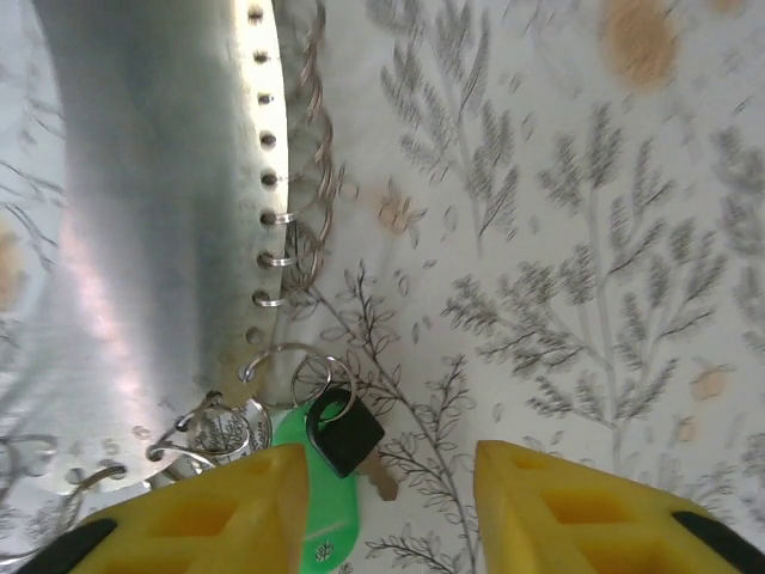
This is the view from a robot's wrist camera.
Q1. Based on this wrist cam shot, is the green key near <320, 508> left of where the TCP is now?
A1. yep

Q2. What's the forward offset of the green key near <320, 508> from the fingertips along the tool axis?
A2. 19mm

